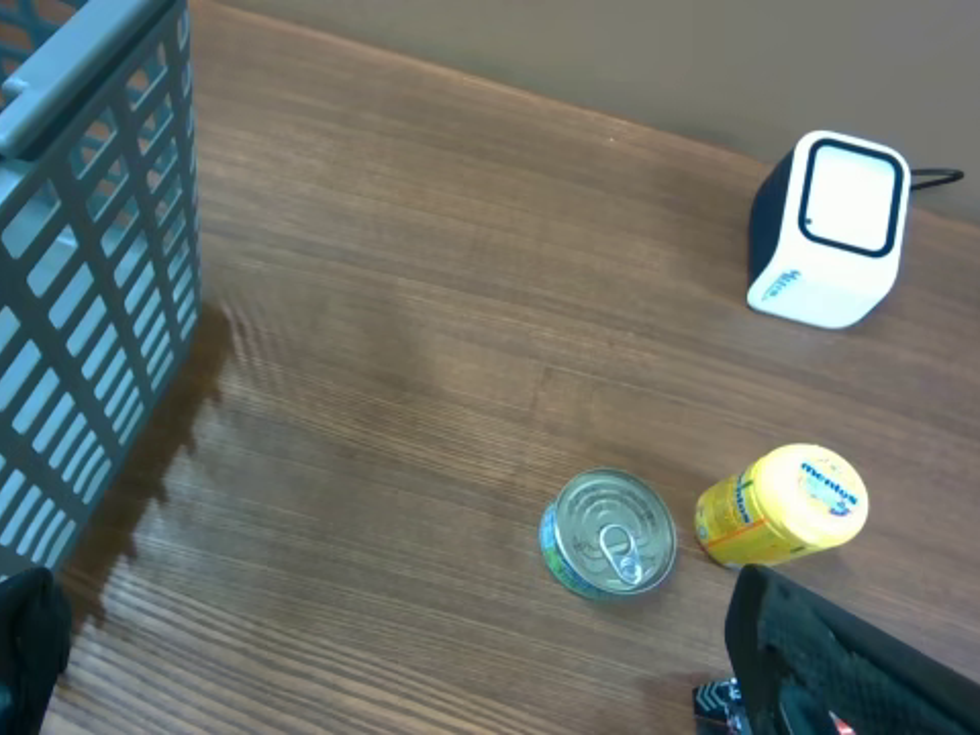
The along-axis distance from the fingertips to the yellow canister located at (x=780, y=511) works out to 21.3 centimeters.
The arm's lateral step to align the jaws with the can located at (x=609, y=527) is 12.6 centimeters to the right.
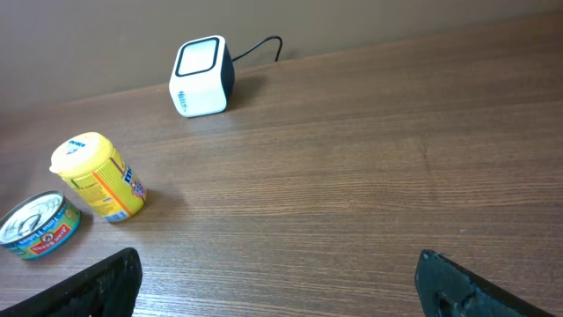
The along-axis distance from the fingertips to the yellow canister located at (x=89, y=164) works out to 17.3 centimeters.
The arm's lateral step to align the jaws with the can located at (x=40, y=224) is 25.8 centimeters to the left.
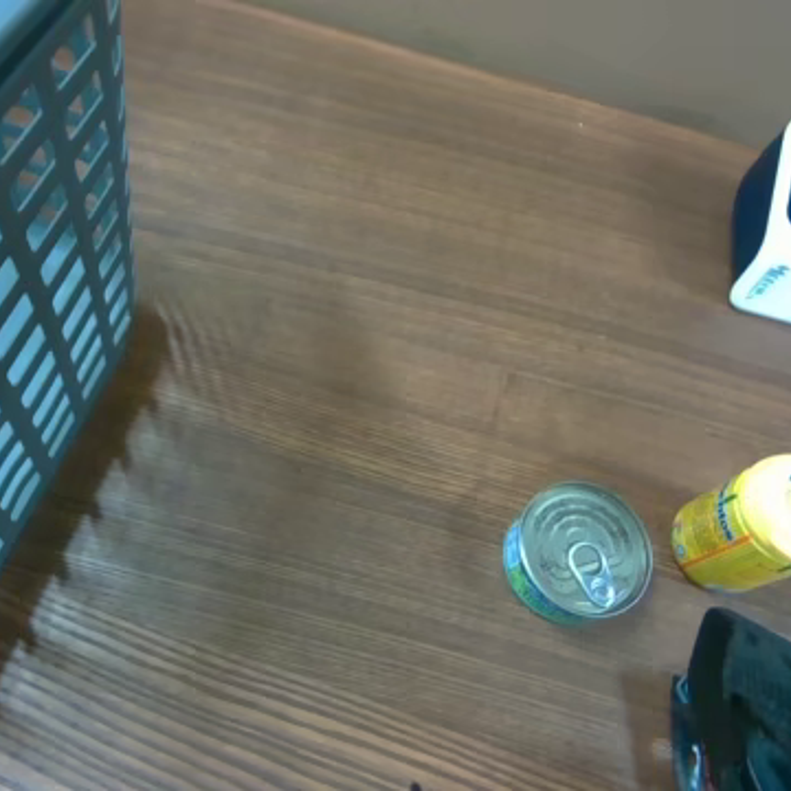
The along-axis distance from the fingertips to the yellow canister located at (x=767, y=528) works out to 21.3 centimeters.
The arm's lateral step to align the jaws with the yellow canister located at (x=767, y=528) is 21.2 centimeters to the right.
